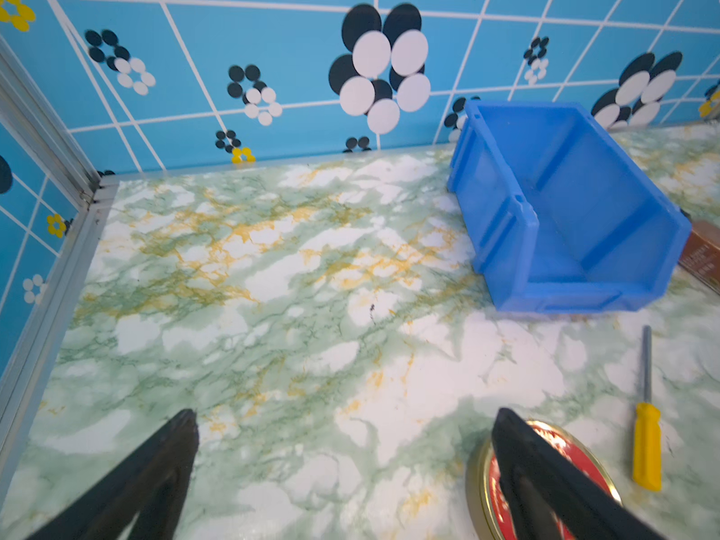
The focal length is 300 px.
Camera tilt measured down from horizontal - 56°
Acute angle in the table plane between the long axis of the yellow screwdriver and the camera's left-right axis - 75°
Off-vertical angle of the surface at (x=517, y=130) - 1°
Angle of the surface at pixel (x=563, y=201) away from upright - 4°
